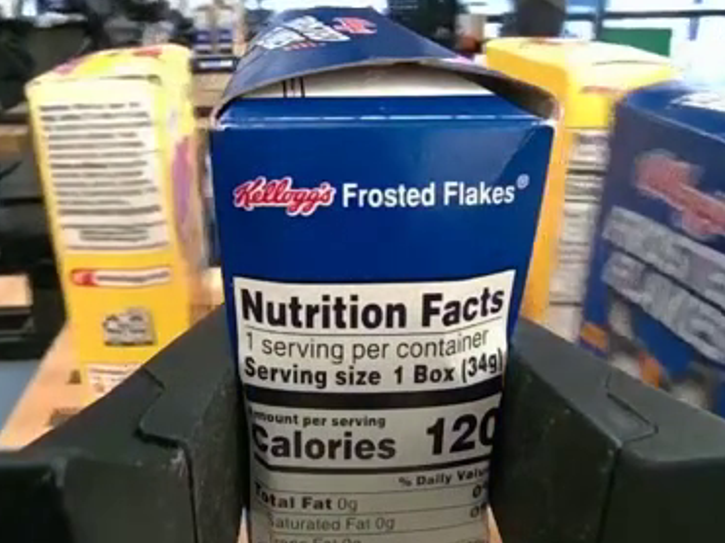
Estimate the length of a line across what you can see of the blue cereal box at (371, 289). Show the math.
Actual size: about 3.5 cm
Opposite edges: (225, 289), (520, 289)
Size in the image = 520 - 225 = 295 px
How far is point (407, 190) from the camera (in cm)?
6.9
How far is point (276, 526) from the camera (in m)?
0.085
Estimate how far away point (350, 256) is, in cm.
7.2
